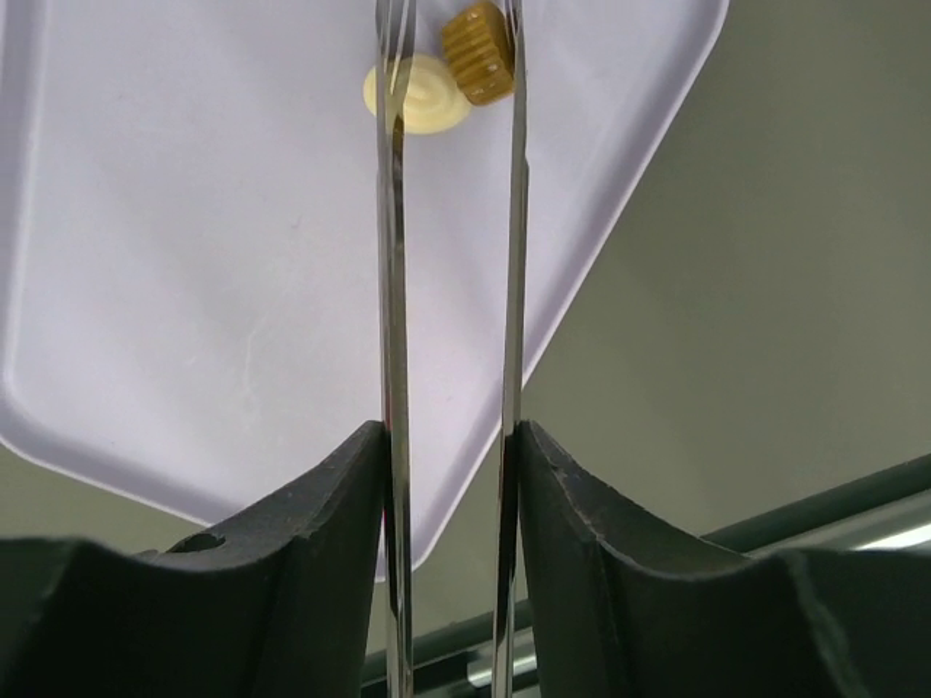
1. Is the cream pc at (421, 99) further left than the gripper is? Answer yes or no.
Yes.
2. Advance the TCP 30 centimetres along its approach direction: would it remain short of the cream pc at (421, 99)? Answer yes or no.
No.
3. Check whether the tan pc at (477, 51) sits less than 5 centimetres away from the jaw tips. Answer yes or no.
No.
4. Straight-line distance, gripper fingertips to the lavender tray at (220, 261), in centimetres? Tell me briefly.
From the fingertips, the distance to the lavender tray at (220, 261) comes to 14.0 centimetres.
